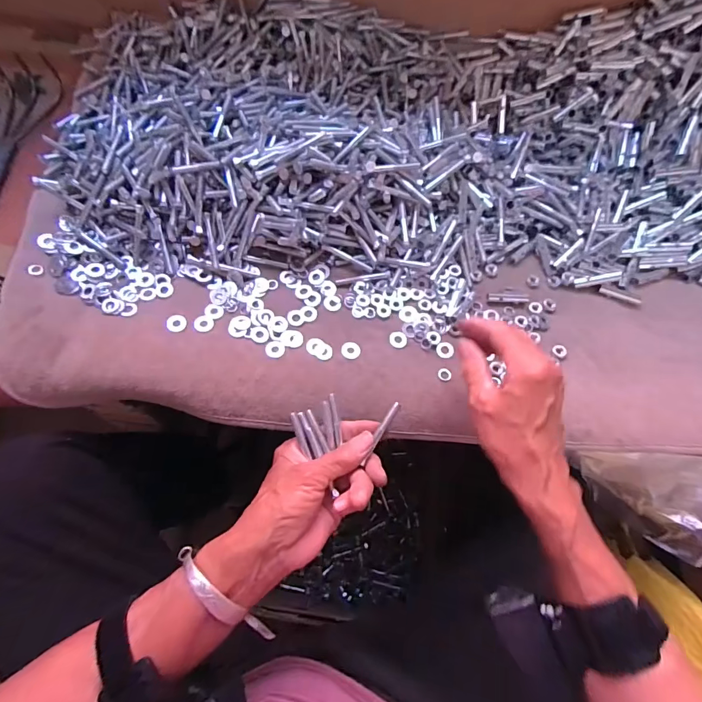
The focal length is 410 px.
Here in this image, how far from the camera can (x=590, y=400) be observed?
1.288ft

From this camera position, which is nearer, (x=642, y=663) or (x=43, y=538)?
(x=642, y=663)

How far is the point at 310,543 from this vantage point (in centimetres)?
30.0

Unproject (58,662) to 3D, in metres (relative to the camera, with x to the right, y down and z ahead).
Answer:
(-0.181, 0.193, 0.254)

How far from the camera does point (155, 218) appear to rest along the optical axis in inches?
15.95

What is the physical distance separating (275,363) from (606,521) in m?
0.448

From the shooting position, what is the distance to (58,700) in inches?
9.51

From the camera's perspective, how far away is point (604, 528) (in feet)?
1.657

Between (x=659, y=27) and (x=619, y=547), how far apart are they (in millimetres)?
607

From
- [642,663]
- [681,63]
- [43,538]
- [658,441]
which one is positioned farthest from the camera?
[681,63]

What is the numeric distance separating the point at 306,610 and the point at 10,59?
2.534ft

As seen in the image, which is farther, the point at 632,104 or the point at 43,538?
the point at 632,104

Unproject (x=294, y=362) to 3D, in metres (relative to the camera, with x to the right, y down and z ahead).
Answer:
(-0.053, 0.011, 0.383)

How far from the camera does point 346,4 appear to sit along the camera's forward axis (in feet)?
1.618

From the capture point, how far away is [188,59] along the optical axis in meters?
0.458

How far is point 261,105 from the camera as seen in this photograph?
43.3 cm

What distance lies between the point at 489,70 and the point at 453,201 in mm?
214

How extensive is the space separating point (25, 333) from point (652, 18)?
0.726 m

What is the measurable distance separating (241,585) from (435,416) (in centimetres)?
20.8

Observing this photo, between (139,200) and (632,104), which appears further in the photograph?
(632,104)

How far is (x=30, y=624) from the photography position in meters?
0.338

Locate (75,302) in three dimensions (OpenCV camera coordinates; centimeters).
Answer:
(-26.3, -4.6, 39.0)

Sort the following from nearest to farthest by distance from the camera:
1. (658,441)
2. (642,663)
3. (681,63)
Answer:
(642,663)
(658,441)
(681,63)
